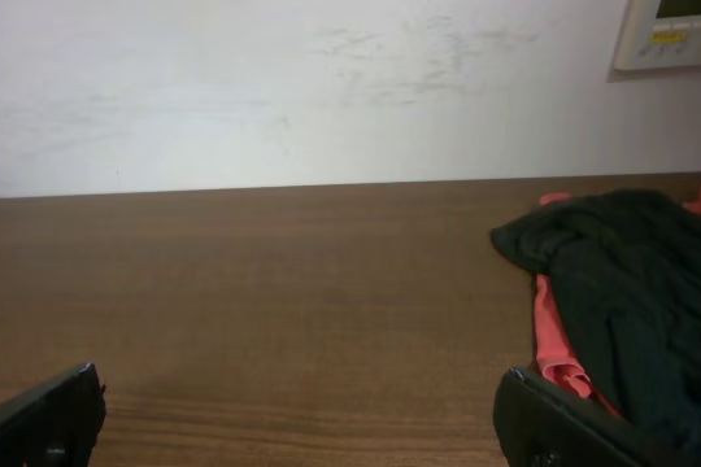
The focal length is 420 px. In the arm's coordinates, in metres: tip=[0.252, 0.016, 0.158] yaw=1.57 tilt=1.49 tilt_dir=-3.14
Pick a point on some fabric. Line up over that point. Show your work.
Fabric: at (623, 251)
Where the gripper would land: below the picture
Offset right in the picture ~ 0.277 m
Offset up in the picture ~ 0.253 m
Picture right, in the arm's axes = (cos(yaw), sin(yaw)) = (cos(1.57), sin(1.57)) = (0.001, 1.000)
Picture up, in the arm's axes = (-sin(yaw), cos(yaw)) = (-1.000, 0.001)
Move = offset right * picture right + offset up * picture up = 0.277 * (0.001, 1.000) + 0.253 * (-1.000, 0.001) = (-0.253, 0.277) m
Target = tip + move = (0.252, 0.016) + (-0.253, 0.277) = (-0.001, 0.293) m
Distance to move = sqrt((-0.253)**2 + 0.277**2) = 0.375 m
Lined up already (within 0.02 m)? 0.375 >= 0.02, so no
